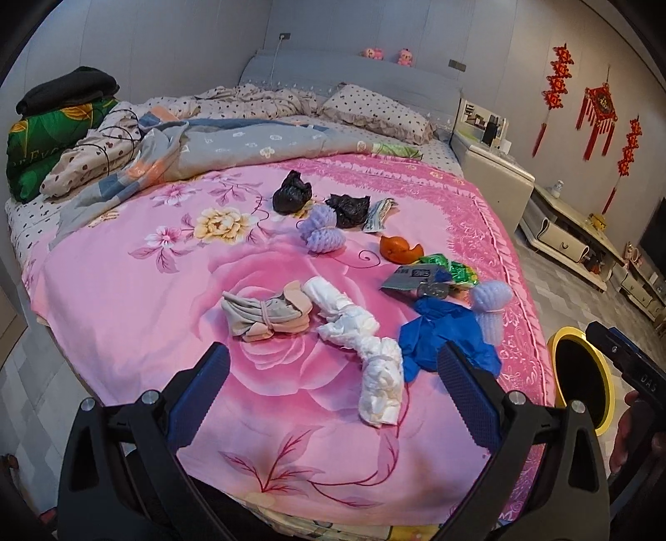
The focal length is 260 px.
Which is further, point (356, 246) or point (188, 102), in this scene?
point (188, 102)

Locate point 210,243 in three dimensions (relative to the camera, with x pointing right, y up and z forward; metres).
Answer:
(-0.183, 0.040, 0.344)

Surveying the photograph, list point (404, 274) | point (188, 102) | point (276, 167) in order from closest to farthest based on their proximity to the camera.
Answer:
point (404, 274) → point (276, 167) → point (188, 102)

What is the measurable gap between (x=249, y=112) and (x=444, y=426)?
153.2 cm

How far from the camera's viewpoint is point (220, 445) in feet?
0.495

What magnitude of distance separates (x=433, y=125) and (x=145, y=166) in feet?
6.398

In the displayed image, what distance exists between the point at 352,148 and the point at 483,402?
0.878 metres

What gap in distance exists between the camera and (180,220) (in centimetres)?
36.5

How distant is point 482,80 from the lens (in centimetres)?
153.4

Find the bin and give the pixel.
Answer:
(560, 337)

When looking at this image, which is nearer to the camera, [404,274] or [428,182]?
[404,274]

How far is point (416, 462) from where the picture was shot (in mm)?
155

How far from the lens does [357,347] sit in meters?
0.215

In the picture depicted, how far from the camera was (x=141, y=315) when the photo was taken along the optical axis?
0.215 meters

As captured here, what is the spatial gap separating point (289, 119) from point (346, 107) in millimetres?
438

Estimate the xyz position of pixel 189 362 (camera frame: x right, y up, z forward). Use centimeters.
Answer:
(-13.5, -8.5, 19.9)

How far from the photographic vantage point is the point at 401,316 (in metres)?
0.288

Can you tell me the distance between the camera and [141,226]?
1.072ft
